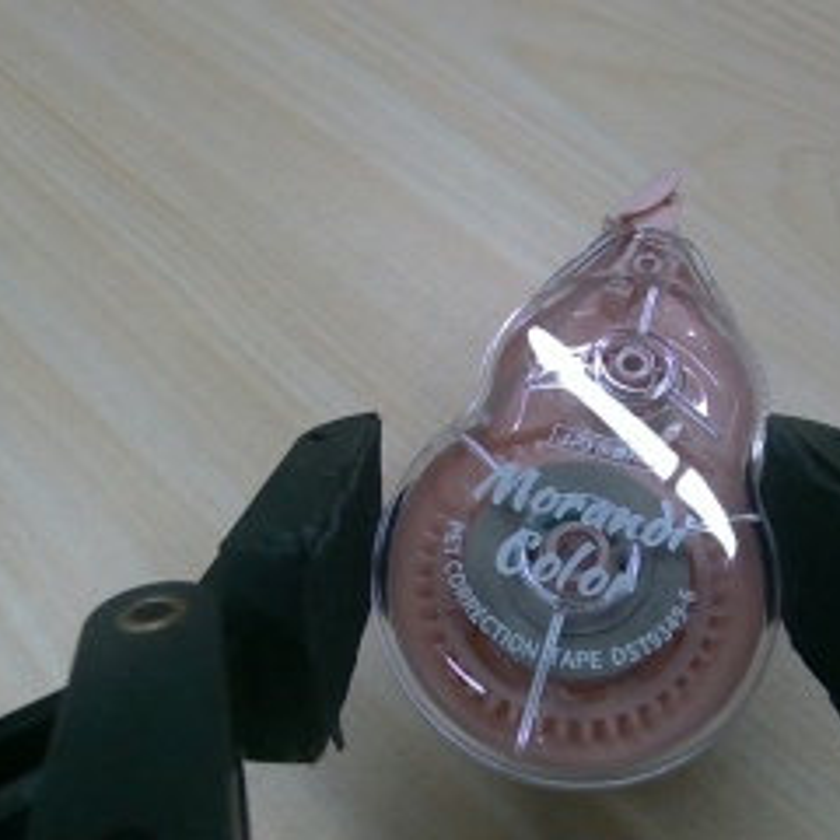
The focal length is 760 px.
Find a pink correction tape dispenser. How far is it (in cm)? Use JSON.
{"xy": [575, 568], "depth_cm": 7.9}
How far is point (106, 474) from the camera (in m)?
0.142
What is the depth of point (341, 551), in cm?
7.5
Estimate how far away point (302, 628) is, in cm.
6.7
